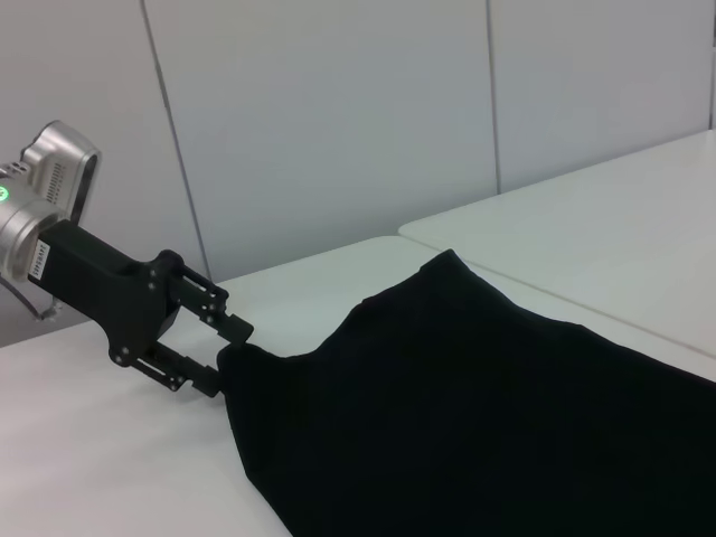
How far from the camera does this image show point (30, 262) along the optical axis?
445 millimetres

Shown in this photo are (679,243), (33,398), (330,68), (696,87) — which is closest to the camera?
(33,398)

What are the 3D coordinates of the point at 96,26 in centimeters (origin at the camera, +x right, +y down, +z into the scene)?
(-26.2, -23.8, 66.9)

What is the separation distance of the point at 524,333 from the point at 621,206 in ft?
1.12

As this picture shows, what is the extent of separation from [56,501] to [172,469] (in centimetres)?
6.8

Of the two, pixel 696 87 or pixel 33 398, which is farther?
pixel 696 87

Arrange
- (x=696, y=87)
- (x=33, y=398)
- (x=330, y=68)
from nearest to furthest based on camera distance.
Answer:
(x=33, y=398), (x=330, y=68), (x=696, y=87)

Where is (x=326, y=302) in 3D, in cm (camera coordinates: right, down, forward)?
(-3.7, 3.1, 64.0)

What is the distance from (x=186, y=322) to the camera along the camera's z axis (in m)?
0.64

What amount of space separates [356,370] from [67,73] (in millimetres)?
430

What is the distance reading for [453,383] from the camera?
1.520ft

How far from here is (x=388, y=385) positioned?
1.544 feet

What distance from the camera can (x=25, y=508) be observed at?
407 millimetres

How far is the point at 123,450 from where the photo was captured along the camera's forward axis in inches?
17.80

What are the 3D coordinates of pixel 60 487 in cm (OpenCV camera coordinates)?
(-18.8, 13.5, 42.3)

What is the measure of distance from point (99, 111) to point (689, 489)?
2.034 ft

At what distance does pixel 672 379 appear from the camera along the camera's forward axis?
434 mm

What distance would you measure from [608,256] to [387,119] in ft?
1.05

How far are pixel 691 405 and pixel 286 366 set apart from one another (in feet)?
0.91

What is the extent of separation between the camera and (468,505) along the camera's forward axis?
0.35 meters

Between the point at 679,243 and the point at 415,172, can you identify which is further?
the point at 415,172

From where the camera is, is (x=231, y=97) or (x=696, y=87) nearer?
(x=231, y=97)

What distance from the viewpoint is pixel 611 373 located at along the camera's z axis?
0.45 m
